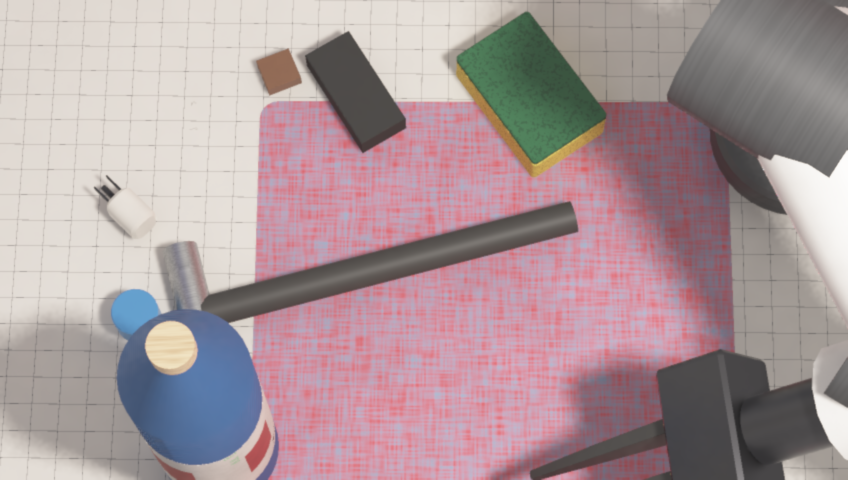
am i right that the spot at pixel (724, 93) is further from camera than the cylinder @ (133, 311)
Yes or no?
No.

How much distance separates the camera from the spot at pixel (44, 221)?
About 1.69 metres.

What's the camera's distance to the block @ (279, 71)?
About 1.71 metres.

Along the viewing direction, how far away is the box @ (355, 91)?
About 1.69 metres.

